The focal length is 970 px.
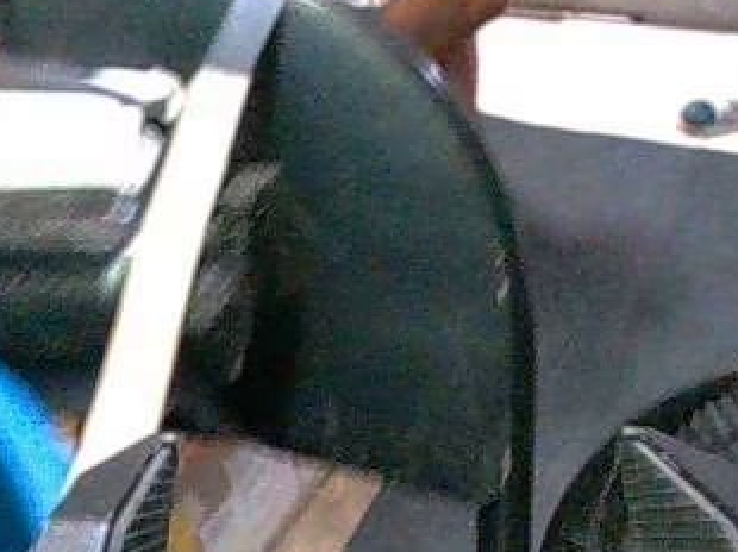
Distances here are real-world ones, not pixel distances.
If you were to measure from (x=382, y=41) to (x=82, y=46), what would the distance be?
116mm

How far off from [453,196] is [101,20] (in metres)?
0.152

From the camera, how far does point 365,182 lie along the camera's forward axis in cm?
36.2

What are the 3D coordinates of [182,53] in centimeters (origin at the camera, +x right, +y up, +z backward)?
(-7.1, 8.4, -36.2)

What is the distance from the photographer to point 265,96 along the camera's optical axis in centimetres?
36.3

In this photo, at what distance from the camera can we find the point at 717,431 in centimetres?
42.2

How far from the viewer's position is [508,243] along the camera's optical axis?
0.360 metres

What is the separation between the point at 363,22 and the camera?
0.361 meters

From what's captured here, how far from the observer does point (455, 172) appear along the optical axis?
359 millimetres

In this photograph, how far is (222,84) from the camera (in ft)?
1.071

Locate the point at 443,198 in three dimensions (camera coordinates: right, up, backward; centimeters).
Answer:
(2.7, 2.8, -35.9)

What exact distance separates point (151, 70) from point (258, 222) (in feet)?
0.230

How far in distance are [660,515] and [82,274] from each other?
0.241m

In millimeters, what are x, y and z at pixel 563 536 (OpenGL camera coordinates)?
(94, -128, -465)

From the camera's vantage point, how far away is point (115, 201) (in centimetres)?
32.3

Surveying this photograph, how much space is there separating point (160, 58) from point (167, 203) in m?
0.096

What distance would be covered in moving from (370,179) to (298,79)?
0.046m

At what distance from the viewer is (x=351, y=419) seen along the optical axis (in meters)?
0.378
